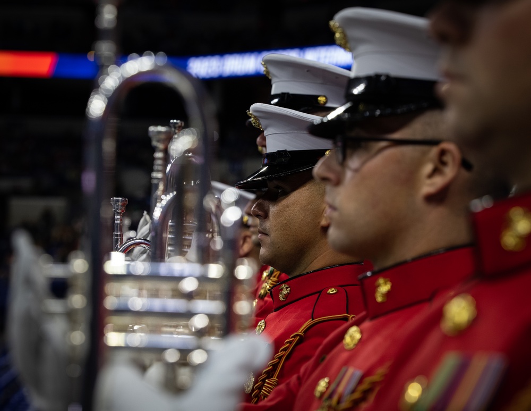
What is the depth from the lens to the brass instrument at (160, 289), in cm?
174.5
